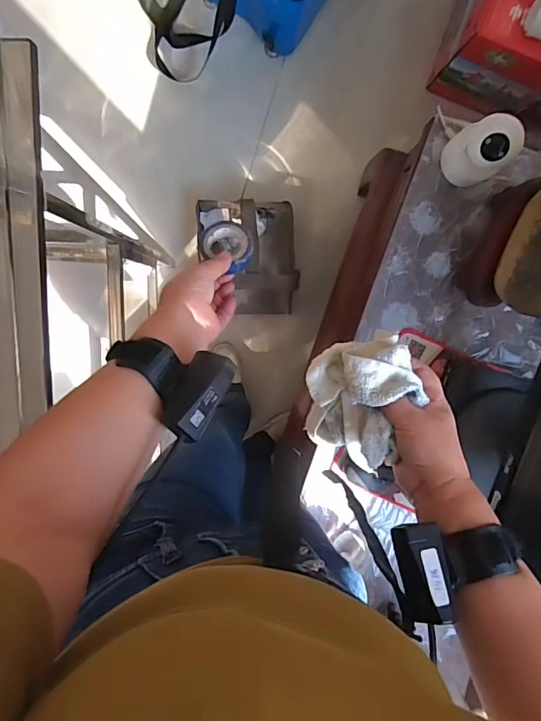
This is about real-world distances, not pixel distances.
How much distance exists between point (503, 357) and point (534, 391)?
15.1cm

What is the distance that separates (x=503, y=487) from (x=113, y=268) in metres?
0.665

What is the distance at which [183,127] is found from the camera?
111.9cm

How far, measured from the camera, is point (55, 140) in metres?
1.088

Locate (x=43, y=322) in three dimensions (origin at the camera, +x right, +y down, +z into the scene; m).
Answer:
(-0.210, -0.035, 0.422)

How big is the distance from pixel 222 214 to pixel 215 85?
0.293 meters

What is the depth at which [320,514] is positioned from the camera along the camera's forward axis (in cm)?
83.2

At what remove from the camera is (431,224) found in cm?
77.1

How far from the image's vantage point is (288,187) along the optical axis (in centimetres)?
115.6

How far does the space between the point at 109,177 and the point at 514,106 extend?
97.5 centimetres

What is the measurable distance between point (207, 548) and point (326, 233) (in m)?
0.950

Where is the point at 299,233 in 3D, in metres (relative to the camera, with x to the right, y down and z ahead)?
(0.075, -0.330, 1.189)

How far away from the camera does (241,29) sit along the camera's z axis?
3.389 feet

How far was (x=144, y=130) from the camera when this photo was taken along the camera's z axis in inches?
44.10

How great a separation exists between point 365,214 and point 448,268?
0.906 ft

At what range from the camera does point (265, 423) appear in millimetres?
1239

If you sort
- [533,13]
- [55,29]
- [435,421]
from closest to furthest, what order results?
[435,421] < [533,13] < [55,29]

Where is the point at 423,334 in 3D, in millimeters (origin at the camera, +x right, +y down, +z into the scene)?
(268, -45, 800)

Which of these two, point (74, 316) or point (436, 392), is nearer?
point (436, 392)

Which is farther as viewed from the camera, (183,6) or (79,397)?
(183,6)

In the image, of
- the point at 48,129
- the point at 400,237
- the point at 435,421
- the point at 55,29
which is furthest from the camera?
the point at 55,29

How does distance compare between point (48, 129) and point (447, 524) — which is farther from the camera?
point (48, 129)

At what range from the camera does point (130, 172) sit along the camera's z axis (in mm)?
1141
